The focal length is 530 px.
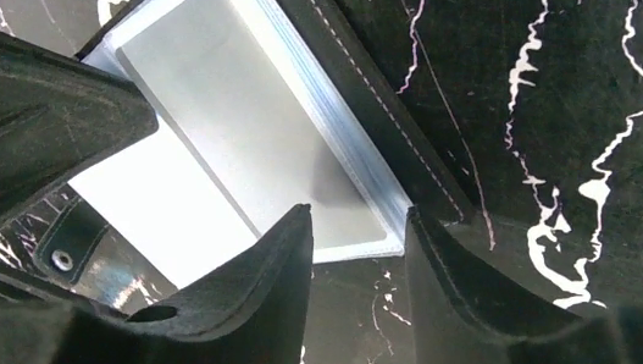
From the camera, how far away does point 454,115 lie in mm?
133

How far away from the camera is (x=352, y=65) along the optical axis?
0.436 ft

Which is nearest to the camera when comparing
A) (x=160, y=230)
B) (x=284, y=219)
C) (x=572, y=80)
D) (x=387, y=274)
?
(x=572, y=80)

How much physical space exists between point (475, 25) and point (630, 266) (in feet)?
0.262

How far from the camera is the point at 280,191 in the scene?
0.550 feet

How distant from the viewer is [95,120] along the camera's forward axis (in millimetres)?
163

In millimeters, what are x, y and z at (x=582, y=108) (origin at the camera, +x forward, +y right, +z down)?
(115, 60, -17)

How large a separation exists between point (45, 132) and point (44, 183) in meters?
0.016

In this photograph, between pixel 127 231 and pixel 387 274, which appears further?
pixel 127 231

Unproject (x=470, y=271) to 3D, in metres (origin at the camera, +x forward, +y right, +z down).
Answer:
(0.093, 0.027, 0.016)

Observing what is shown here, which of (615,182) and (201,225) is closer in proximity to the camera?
(615,182)

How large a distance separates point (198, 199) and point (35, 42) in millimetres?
83

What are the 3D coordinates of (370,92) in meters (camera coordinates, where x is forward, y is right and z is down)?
(0.136, 0.013, -0.023)

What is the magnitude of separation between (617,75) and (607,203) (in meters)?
0.037

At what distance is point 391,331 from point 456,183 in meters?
0.091

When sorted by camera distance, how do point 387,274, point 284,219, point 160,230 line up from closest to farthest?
1. point 284,219
2. point 387,274
3. point 160,230

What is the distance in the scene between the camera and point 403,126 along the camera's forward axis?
0.457 feet

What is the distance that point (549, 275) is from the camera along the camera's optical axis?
0.507 ft

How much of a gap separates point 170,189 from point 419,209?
0.101 metres

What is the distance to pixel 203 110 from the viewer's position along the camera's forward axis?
0.530 feet

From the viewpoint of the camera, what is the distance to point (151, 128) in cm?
17.7

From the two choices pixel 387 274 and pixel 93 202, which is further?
pixel 93 202

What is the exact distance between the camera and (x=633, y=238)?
5.19 inches
